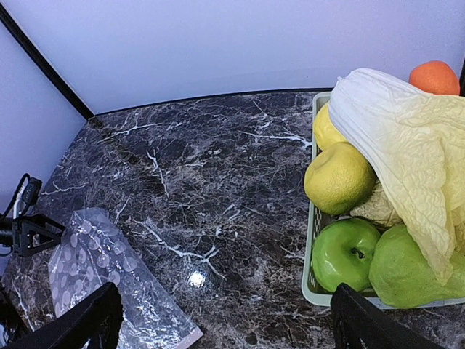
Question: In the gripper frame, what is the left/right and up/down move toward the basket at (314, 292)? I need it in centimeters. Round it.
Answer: 8 cm right, 10 cm down.

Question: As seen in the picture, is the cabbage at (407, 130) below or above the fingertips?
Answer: Above.

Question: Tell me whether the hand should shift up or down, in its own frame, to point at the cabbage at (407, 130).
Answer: Up.

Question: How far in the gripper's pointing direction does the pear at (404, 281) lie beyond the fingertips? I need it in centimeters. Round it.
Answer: 3 cm.

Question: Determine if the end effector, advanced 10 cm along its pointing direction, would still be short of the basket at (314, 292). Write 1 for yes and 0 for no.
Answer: 0

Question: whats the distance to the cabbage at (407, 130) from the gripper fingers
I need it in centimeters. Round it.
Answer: 15 cm.

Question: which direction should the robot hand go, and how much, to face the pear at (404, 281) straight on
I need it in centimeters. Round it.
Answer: 13 cm right, 4 cm down.

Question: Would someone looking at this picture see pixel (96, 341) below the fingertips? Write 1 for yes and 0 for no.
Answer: 1.

